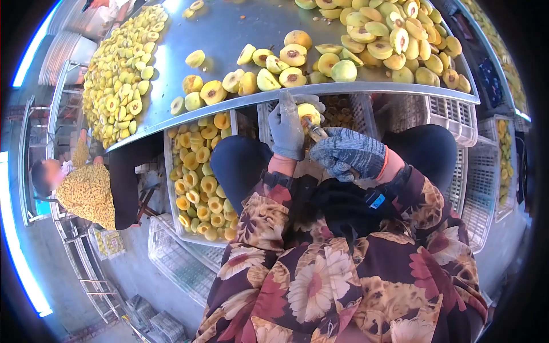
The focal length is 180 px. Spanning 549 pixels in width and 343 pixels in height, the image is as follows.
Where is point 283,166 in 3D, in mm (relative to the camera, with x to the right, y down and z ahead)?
(27, -12, 303)

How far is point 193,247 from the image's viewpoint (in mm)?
706

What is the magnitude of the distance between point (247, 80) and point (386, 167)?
1.065 ft

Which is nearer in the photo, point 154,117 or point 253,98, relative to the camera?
point 253,98

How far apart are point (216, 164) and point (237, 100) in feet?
0.50

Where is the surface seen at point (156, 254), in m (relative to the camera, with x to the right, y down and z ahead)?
(-0.682, 0.497, 0.822)

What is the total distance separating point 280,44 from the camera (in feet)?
1.23

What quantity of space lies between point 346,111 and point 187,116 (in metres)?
0.57

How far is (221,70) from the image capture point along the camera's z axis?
1.425ft

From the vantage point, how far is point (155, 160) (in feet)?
3.24

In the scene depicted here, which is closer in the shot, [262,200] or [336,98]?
[262,200]

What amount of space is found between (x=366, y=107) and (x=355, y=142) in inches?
12.59

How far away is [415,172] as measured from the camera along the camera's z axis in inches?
8.31

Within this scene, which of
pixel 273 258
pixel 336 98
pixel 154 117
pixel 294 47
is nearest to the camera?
pixel 273 258

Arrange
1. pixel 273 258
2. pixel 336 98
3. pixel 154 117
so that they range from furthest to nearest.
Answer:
pixel 336 98 > pixel 154 117 > pixel 273 258

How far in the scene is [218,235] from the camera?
0.65 meters

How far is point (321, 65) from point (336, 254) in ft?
1.22

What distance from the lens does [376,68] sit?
323 millimetres

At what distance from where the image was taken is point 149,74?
51.4 cm

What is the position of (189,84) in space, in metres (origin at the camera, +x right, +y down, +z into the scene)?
(-0.213, -0.240, 0.398)

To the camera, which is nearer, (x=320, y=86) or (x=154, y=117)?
(x=320, y=86)

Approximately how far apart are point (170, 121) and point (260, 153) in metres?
0.29

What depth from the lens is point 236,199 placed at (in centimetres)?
37.4
